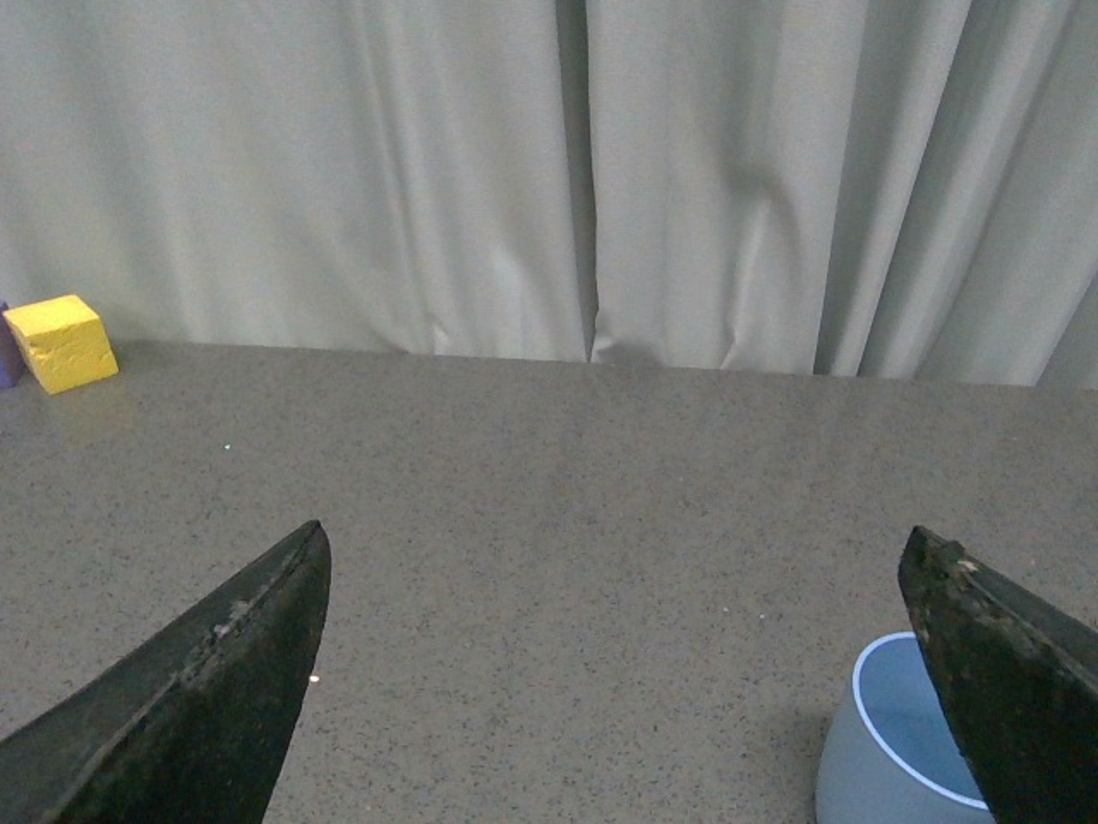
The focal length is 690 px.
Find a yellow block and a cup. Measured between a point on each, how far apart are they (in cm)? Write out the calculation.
Yellow block: at (60, 342), depth: about 59.6 cm
Cup: at (891, 756), depth: about 25.4 cm
Difference in the image plane: about 58.9 cm
Depth difference = 59.6 - 25.4 = 34.2 cm
Distance = sqrt(difference in the image plane^2 + depth difference^2) = sqrt(58.9^2 + 34.2^2) = 68.1 cm
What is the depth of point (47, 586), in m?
0.42
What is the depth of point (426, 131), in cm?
57.6
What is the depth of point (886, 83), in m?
0.58
